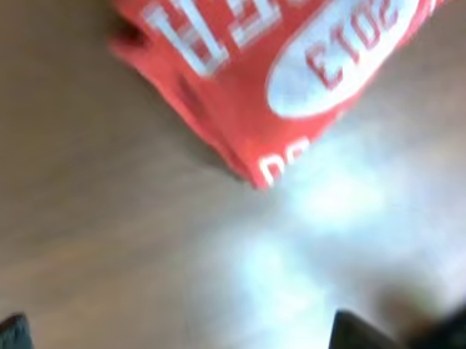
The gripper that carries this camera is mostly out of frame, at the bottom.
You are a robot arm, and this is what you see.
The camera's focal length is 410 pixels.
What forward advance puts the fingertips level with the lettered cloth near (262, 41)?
Approx. 210mm.

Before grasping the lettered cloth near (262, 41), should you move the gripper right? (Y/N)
Y

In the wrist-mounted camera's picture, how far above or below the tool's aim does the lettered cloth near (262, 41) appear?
Moving 43mm up aligns it.

